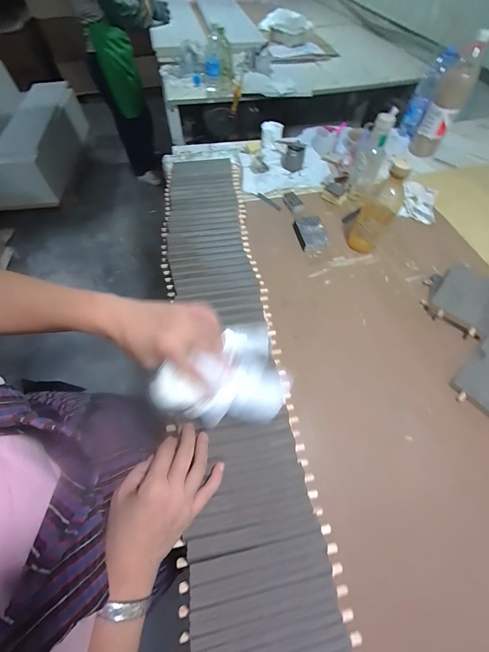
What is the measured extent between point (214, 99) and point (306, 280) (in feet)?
3.72

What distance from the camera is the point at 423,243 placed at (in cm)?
69.6

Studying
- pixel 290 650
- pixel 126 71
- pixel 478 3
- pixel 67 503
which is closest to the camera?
pixel 67 503

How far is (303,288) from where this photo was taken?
597mm

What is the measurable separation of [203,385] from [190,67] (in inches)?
63.28

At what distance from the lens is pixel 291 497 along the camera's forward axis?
1.075ft

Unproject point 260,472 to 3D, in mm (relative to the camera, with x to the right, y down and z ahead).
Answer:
(20, 184, 343)

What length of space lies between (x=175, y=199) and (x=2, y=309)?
1.477 ft

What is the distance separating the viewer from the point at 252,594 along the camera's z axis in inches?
11.42

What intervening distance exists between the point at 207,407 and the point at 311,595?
21.8cm

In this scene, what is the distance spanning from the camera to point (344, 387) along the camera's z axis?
548 millimetres

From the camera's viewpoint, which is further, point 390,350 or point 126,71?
point 126,71

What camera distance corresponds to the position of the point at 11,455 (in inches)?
8.05

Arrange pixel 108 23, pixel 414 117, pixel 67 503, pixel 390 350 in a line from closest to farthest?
pixel 67 503
pixel 390 350
pixel 414 117
pixel 108 23

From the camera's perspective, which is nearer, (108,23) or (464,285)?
(464,285)

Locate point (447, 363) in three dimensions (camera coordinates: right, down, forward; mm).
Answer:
(400, 71, 520)

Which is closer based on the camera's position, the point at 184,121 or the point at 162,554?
the point at 162,554

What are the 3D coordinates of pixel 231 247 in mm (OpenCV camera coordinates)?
(-27, -167, 534)

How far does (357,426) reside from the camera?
21.00 inches

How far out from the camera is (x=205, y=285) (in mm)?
478

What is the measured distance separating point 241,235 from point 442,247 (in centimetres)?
55.6

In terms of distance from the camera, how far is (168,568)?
416mm

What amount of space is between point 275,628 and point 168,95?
162.0 cm
